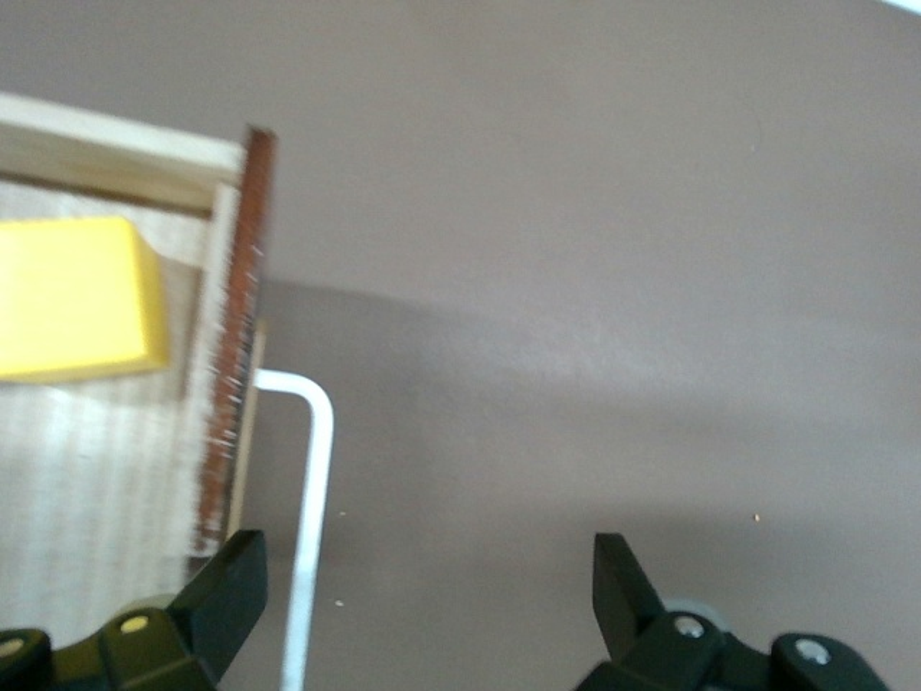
alignment move for the yellow block?
(A) 11.6 centimetres right; 8.0 centimetres down
(B) 11.6 centimetres left; 8.0 centimetres down
(C) 11.6 centimetres right; 8.0 centimetres up
(D) 11.6 centimetres left; 8.0 centimetres up
D
How much does the wrist need to advance for the fingertips to be even with the yellow block?
2.5 centimetres
